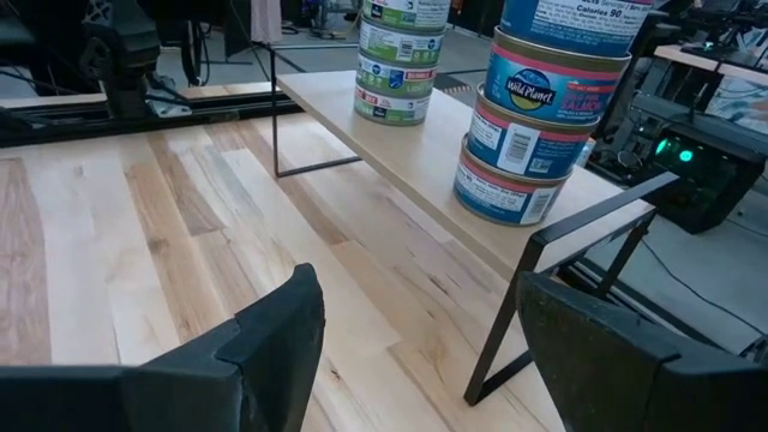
> Is the green-labelled tuna tin at <388, 109> sitting left or right of the fingertips?
Left.
> What's the forward offset of the green-labelled tuna tin at <388, 109> from the fingertips along the tool axis, in centimetres? No need to be exact.
32 cm.
